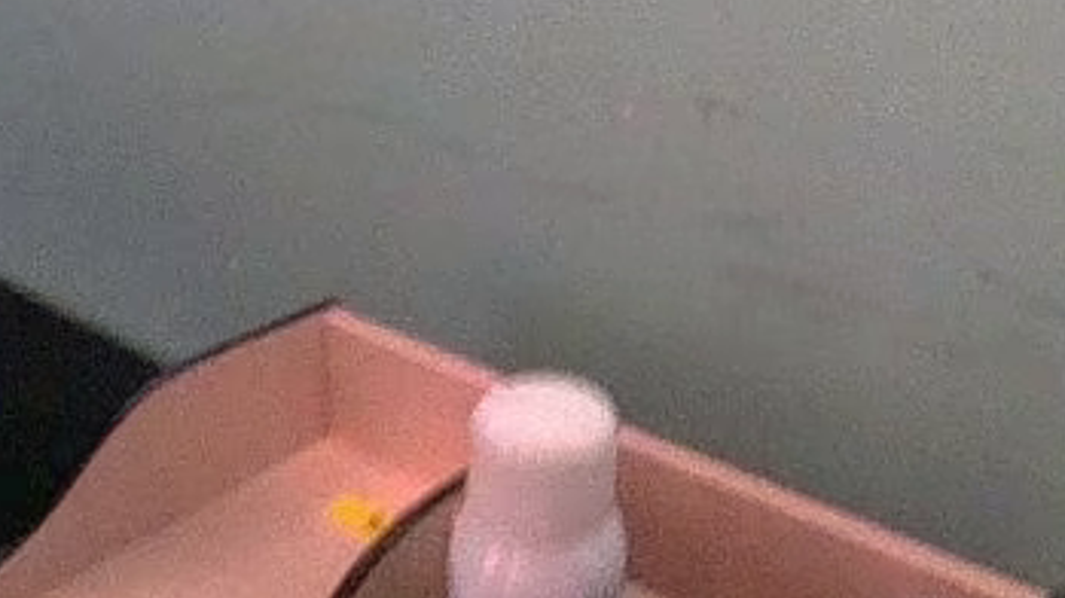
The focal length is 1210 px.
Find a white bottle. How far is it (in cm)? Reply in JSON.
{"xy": [535, 535], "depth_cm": 27.8}
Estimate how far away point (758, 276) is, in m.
0.435
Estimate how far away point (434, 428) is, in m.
0.429
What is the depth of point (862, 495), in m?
0.439
